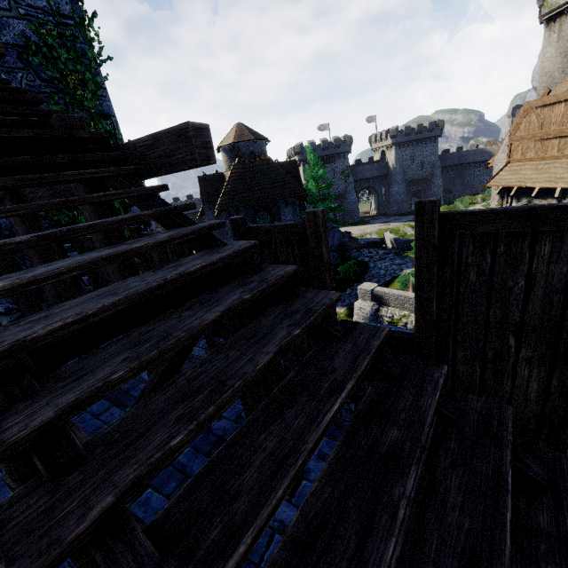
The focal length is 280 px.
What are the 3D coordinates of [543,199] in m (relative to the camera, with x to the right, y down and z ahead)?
(14.45, -4.72, 15.80)

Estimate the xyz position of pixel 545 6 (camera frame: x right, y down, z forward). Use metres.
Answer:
(31.09, -32.99, 33.78)

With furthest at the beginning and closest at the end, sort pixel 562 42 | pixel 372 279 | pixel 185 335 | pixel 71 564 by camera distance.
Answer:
1. pixel 562 42
2. pixel 372 279
3. pixel 71 564
4. pixel 185 335

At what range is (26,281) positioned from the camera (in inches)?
56.1

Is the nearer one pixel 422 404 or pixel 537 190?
pixel 422 404

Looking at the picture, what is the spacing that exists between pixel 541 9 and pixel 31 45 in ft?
177

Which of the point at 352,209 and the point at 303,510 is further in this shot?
the point at 352,209

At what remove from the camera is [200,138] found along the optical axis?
278 centimetres

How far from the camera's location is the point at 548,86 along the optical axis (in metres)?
35.7

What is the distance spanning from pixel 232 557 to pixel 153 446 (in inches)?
16.6

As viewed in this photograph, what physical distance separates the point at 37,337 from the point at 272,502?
1163mm

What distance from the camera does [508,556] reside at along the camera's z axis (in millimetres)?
1027

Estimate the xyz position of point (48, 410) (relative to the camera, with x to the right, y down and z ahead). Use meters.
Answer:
(-0.84, 0.45, 1.02)

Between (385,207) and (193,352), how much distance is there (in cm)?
6935

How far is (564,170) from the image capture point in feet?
46.6

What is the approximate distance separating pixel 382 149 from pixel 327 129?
13.3 metres

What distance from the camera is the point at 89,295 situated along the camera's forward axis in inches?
63.0

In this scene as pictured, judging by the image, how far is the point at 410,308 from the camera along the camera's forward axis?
54.8 ft

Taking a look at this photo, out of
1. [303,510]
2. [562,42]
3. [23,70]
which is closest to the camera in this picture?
[303,510]

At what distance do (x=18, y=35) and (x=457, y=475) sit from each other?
1027cm

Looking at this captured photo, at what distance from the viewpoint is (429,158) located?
6088cm

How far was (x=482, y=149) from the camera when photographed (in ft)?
194

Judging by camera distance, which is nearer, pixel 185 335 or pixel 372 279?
pixel 185 335
